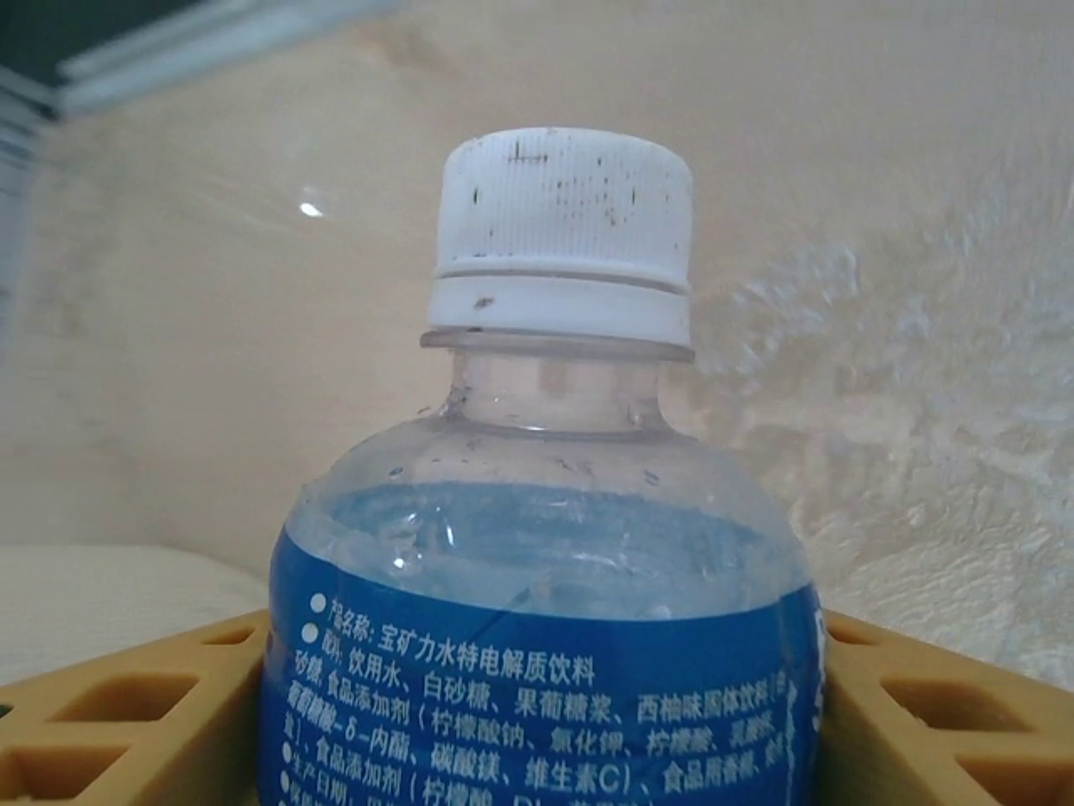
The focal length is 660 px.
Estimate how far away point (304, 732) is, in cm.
5.9
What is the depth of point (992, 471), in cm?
15.0
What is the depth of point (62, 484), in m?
0.363
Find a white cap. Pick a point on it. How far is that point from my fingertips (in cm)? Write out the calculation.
Where the fingertips would meet: at (537, 637), depth: about 9.4 cm
White cap: at (564, 222), depth: about 6.7 cm
Ahead = object depth - fingertip depth = 6.7 - 9.4 = -2.7 cm
Right of the fingertips: about 0.3 cm
Down from the fingertips: about -5.2 cm
Total distance = sqrt(ahead^2 + right^2 + down^2) = sqrt((-2.7)^2 + 0.3^2 + (-5.2)^2) = 5.9 cm
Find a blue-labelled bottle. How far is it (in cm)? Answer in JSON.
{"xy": [542, 600], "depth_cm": 5.2}
